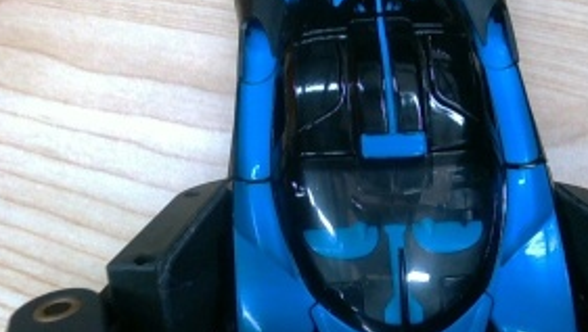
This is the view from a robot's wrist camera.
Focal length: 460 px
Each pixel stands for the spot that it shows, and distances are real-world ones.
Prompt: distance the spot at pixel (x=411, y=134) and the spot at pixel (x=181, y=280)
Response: 0.045 metres

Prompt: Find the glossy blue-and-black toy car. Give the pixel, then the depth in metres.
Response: (x=392, y=199), 0.077 metres

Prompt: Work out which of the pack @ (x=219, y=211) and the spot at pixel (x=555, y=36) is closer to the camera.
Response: This photo doesn't show any pack.

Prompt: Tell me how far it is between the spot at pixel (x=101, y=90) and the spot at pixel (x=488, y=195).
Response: 0.110 metres

